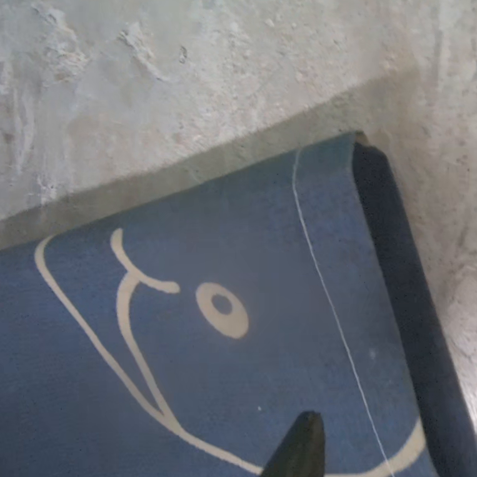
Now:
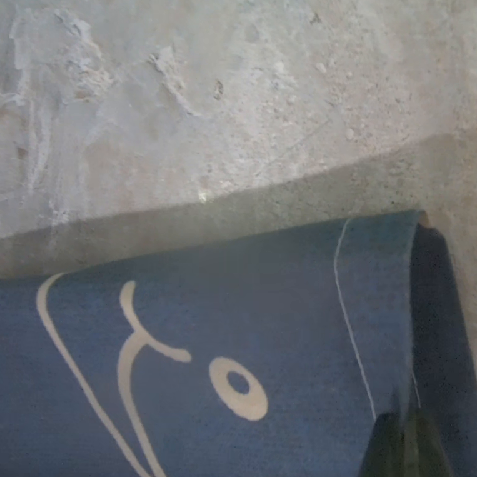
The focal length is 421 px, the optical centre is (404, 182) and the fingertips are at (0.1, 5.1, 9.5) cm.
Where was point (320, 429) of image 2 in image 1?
[294, 336]
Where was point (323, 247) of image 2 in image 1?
[282, 174]
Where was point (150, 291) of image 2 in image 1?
[137, 234]
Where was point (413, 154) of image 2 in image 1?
[353, 86]
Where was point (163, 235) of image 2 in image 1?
[144, 192]
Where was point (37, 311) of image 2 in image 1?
[37, 269]
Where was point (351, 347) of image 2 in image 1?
[311, 259]
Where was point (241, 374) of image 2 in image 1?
[224, 295]
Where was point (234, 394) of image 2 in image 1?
[219, 316]
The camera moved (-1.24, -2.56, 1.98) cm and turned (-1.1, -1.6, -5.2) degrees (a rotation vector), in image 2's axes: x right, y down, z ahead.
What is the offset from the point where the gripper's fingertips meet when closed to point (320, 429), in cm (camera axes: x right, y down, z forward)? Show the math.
Same point in image 1: (294, 336)
Lens distortion: small
With the camera's turn undone = (294, 336) rotated by (1.1, 1.6, 5.2) degrees = (294, 316)
Parallax in y = 316 - 429 = -113 px
Pixels from centre = 316 - 182 = 134 px
Depth = (focal length * move down - pixels from centre * move ahead) / parallax = (421 * (-2.56) - 134 * 1.98) / (-113) = (-1077.76 - 265.32) / (-113) = -1343.08 / (-113) = 11.9 cm
Right of the camera ≈ -2.4 cm
Down from the camera ≈ 6.5 cm
Offset = (right, down, depth) - fingertips = (-2.4, 6.5, 11.9) - (0.1, 5.1, 9.5) = (-2.5, 1.4, 2.4) cm
Is that point where the fingertips would close? no
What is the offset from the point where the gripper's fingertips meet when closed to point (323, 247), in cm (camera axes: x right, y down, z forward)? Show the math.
Same point in image 1: (282, 174)
Lens distortion: small
With the camera's turn undone = (282, 174) rotated by (1.1, 1.6, 5.2) degrees = (296, 156)
Parallax in y = 156 - 247 = -91 px
Pixels from centre = 156 - 182 = -26 px
Depth = (focal length * move down - pixels from centre * move ahead) / parallax = (421 * (-2.56) - (-26) * 1.98) / (-91) = (-1077.76 - (-51.48)) / (-91) = -1026.28 / (-91) = 11.3 cm
Right of the camera = (x - centre x) * depth / focal length = (323 - 404) * 11.3 / 421 = -2.2 cm
Down from the camera = (y - centre y) * depth / focal length = (247 - 182) * 11.3 / 421 = 1.7 cm
Offset = (right, down, depth) - fingertips = (-2.2, 1.7, 11.3) - (0.1, 5.1, 9.5) = (-2.3, -3.4, 1.8) cm
Is that point where the fingertips would close? no
